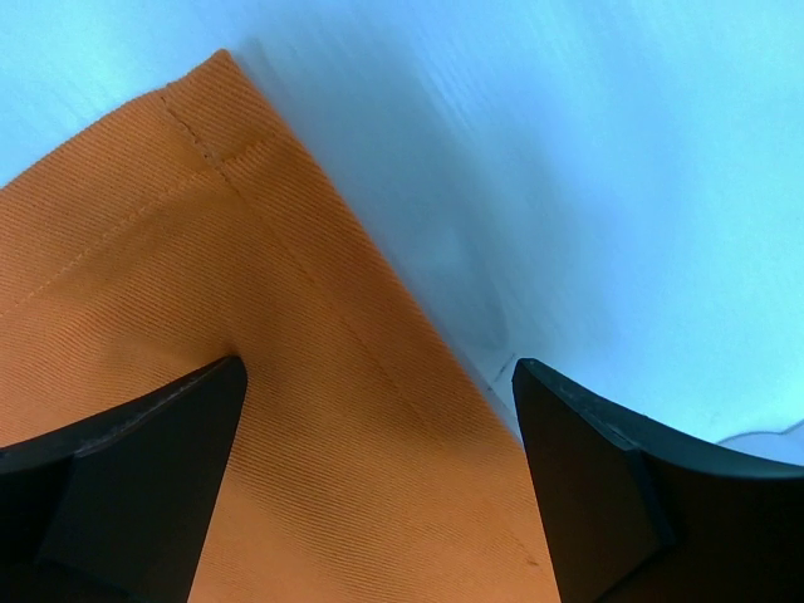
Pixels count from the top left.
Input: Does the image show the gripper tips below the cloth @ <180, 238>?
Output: yes
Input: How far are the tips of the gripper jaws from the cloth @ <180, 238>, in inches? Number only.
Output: 2.6
